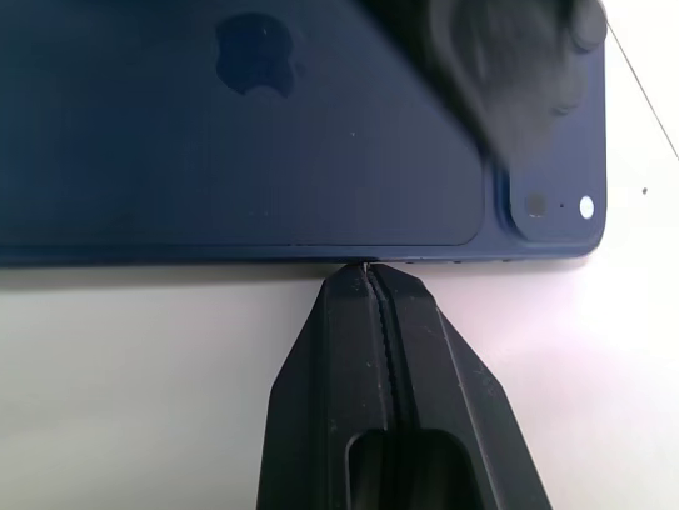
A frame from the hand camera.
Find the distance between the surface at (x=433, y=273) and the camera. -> 11 cm
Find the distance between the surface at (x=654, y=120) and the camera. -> 20 cm
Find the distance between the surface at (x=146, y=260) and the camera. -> 8 cm
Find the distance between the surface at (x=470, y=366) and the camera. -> 7 cm
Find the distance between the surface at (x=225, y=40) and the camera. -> 9 cm
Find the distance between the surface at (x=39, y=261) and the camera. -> 7 cm
